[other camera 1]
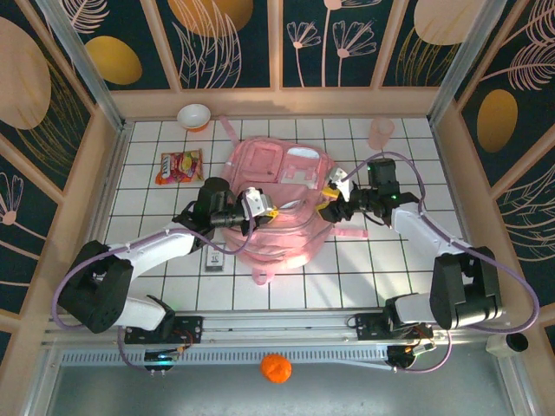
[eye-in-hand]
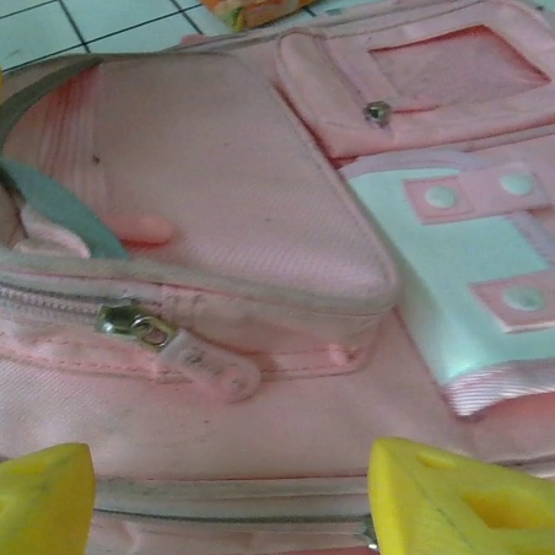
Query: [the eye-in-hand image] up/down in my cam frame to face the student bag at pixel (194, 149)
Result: up
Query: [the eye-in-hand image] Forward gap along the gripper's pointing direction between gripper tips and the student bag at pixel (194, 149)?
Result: 15.3 cm
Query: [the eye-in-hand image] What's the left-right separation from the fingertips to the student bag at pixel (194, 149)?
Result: 1.3 cm left
